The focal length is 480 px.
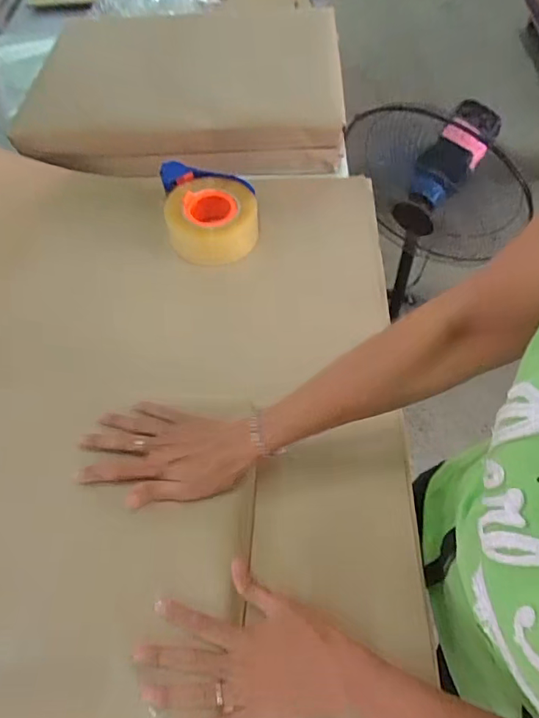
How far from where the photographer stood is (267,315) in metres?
0.813

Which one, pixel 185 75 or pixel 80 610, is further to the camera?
pixel 185 75

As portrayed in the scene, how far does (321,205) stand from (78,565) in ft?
1.907

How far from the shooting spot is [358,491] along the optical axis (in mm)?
508

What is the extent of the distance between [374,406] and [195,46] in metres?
1.022

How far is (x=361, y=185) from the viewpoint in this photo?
738 millimetres

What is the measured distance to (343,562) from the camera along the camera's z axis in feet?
1.593

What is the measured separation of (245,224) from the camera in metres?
0.687

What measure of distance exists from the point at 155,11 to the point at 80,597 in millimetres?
1010

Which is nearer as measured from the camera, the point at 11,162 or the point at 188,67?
the point at 11,162

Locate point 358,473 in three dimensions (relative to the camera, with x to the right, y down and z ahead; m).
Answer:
(0.097, 0.125, 0.511)

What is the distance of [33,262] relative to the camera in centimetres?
74.2

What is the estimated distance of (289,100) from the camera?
1.274m

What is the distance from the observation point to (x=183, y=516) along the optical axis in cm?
47.2

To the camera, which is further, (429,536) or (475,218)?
(475,218)

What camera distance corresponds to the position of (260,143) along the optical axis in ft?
2.446

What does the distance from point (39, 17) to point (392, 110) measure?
3.445ft

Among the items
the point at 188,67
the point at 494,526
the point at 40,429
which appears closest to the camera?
the point at 494,526

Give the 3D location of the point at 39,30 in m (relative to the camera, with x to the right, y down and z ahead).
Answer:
(-0.614, -0.877, 1.348)

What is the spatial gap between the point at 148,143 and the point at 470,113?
60.7 centimetres

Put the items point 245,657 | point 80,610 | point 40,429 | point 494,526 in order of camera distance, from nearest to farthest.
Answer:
point 494,526, point 245,657, point 80,610, point 40,429

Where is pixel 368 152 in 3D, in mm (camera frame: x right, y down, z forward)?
(195, -401, 963)

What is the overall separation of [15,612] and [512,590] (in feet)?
1.355
